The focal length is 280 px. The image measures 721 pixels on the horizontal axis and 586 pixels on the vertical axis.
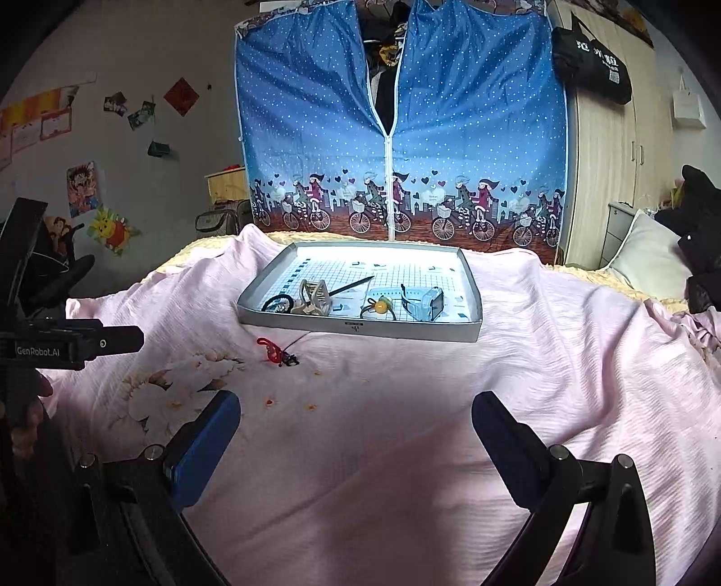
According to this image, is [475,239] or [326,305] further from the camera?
[475,239]

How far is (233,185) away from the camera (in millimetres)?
1463

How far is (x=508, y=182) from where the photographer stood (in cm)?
87.4

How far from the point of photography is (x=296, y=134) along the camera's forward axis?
40.94 inches

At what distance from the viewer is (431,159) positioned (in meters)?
0.929

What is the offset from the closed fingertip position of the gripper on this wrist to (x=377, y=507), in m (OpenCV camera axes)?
(0.014, 0.098, 0.030)

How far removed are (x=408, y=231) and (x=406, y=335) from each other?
0.886 metres

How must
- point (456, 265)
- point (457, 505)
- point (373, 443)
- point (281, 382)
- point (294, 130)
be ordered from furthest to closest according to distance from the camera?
point (294, 130) → point (456, 265) → point (281, 382) → point (373, 443) → point (457, 505)

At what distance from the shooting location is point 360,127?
37.42 inches

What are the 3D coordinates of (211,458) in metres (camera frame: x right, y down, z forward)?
(-0.048, 0.048, 0.073)

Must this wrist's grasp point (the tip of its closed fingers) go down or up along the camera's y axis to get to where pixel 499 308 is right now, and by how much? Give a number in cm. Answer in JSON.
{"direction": "up", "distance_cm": 4.5}

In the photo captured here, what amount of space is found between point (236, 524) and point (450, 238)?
115.4 centimetres

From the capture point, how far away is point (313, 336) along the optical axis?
0.361 m

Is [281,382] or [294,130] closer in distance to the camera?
[281,382]

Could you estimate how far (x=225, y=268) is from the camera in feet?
1.675

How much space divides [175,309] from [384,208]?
37.30 inches

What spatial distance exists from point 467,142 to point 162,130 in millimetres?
2324

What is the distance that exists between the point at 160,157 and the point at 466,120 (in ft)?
7.391

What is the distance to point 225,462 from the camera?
0.590 ft

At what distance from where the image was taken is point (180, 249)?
202.7cm

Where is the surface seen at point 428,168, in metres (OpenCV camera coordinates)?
(0.284, -0.569, 0.951)

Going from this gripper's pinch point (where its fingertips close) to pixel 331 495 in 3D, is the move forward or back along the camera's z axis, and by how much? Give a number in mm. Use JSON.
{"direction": "forward", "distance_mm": 38}

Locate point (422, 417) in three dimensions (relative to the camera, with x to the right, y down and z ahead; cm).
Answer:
(6.0, 9.4, 23.6)

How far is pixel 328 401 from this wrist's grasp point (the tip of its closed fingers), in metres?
0.136

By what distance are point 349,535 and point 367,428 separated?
0.328ft

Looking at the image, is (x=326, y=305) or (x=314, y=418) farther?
(x=326, y=305)

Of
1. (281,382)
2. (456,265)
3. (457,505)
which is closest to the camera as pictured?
(457,505)
